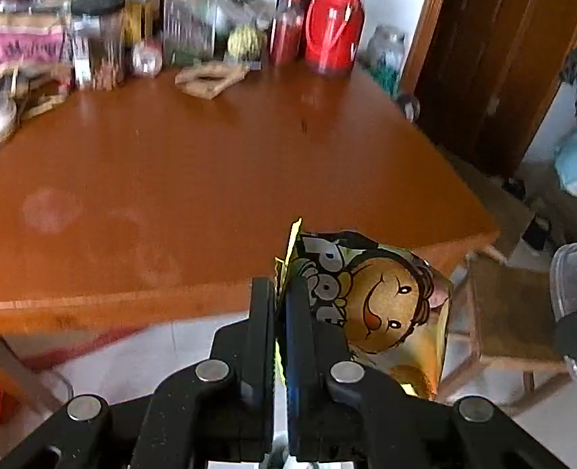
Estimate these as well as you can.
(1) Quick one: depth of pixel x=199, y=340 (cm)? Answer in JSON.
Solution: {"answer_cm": 110}
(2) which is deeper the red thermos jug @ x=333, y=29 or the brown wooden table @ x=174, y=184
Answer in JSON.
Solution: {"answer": "red thermos jug"}
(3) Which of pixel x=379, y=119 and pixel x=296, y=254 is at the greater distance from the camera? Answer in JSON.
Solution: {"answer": "pixel x=379, y=119"}
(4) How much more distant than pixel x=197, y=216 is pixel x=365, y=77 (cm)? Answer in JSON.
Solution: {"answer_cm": 30}
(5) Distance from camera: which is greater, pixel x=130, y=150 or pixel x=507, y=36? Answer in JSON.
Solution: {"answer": "pixel x=507, y=36"}
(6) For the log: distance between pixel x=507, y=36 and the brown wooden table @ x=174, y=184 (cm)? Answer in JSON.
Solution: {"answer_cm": 174}
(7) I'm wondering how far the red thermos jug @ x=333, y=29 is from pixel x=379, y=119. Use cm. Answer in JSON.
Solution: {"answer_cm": 18}
